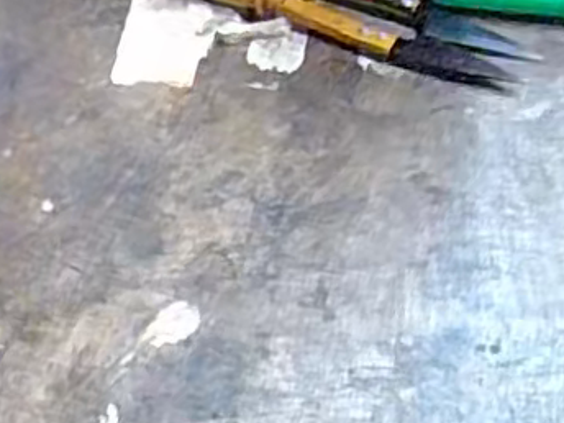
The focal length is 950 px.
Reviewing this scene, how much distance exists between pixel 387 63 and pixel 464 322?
0.275 ft

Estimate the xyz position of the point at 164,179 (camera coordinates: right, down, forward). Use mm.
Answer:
(-30, -8, 238)

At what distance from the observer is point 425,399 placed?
0.196m

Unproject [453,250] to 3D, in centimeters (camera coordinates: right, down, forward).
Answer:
(4.0, 0.9, 22.2)

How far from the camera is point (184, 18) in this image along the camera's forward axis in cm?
27.8

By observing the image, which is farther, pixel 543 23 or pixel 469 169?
pixel 543 23

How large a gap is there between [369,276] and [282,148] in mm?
44

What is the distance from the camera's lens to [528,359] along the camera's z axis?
202 mm

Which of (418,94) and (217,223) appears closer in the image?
(217,223)

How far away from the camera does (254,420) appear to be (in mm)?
194

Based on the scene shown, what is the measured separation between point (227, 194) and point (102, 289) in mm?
39

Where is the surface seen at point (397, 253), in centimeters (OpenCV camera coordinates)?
(2.7, 1.0, 22.1)

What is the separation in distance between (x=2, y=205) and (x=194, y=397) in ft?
0.245

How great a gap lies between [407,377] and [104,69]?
0.412 feet

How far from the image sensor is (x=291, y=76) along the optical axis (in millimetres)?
260

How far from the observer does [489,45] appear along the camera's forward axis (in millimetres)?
263

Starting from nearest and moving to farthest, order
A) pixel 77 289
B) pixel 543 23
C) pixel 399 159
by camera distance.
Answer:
pixel 77 289, pixel 399 159, pixel 543 23

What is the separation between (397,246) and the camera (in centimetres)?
22.2

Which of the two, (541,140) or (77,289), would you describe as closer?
(77,289)

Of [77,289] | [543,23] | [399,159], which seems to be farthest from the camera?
[543,23]

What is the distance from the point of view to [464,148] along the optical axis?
0.241m

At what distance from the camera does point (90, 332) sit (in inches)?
8.21

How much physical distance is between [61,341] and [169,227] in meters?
0.039
